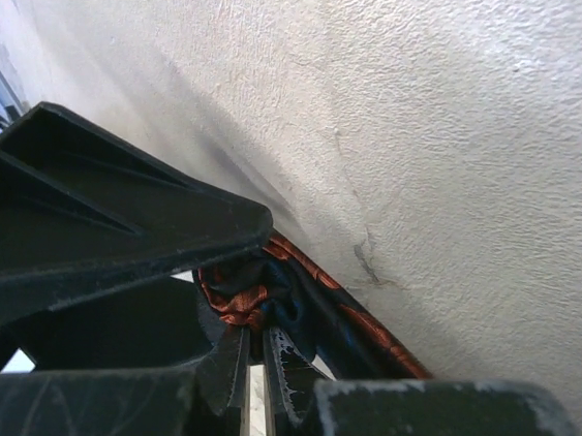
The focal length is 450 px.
| pixel [535, 31] distance from pixel [428, 300] (m) | 0.06 |
| pixel [46, 330]-pixel [535, 31] closer to camera | pixel [535, 31] |
| pixel [247, 31]-to-pixel [330, 360] depth gap (m) | 0.02 |
